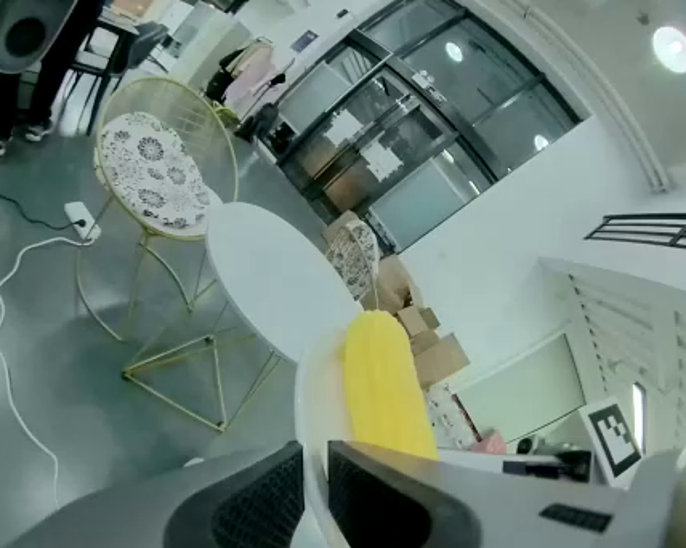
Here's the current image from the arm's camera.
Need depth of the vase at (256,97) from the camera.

Not in view

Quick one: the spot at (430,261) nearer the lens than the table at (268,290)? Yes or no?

No

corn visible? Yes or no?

Yes

